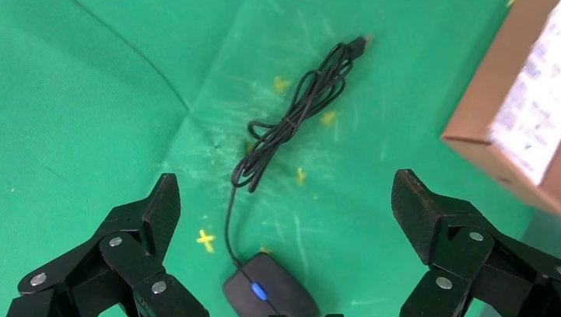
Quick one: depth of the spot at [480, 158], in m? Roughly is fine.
0.37m
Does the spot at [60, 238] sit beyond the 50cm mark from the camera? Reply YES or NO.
NO
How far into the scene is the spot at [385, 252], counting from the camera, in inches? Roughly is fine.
15in
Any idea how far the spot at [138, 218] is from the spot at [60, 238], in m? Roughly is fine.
0.19m
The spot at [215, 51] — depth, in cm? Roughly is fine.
26cm
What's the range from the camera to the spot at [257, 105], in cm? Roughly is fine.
29cm
